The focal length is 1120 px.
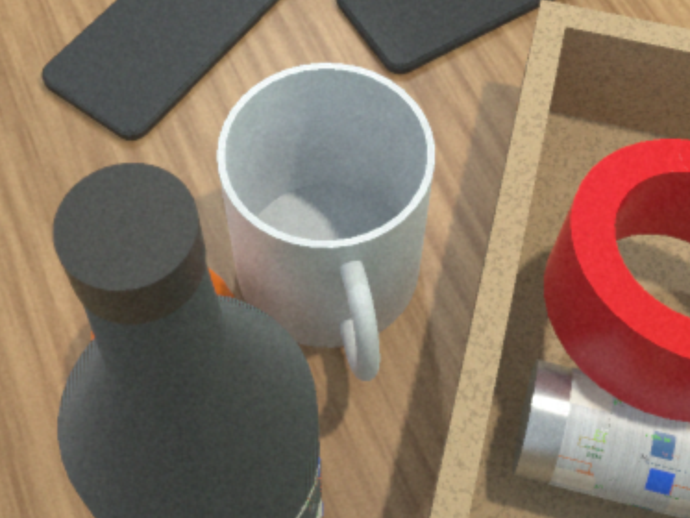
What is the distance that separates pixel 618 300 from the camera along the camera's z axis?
1.459 feet

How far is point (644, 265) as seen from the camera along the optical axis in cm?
56.2

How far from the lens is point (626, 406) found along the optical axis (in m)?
0.476

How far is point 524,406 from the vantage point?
1.694ft

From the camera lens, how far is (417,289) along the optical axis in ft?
1.832

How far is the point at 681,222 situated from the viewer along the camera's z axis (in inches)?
20.28
